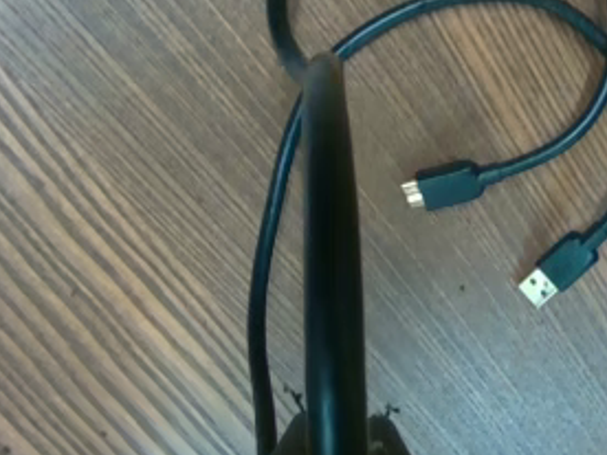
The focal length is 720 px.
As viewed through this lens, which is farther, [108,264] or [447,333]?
[447,333]

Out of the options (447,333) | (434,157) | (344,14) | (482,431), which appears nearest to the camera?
(344,14)

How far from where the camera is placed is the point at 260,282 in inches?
10.40

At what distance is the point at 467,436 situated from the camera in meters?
0.305

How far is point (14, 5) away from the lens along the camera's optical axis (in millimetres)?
221

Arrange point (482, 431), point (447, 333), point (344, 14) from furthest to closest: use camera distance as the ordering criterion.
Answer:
point (482, 431), point (447, 333), point (344, 14)

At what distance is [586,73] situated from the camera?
24.9cm

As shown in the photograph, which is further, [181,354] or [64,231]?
[181,354]

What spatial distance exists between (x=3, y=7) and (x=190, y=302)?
116 mm

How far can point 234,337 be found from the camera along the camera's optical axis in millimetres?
273

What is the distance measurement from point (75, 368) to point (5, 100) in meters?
0.101

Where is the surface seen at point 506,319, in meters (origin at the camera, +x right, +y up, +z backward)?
(0.082, -0.037, -0.285)

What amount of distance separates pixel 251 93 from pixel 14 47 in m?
0.075

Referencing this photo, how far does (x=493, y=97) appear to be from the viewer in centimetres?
24.8

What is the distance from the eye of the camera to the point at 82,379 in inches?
10.74

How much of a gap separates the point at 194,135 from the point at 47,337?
93 mm

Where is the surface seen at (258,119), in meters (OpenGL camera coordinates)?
(-0.015, 0.037, -0.243)

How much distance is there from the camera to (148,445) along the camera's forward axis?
287 millimetres

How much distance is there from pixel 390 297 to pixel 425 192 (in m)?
0.045

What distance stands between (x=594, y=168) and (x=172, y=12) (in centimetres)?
16.3

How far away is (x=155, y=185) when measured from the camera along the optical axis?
0.812 feet

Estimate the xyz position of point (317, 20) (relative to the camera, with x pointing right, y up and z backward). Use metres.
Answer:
(0.005, 0.068, -0.232)
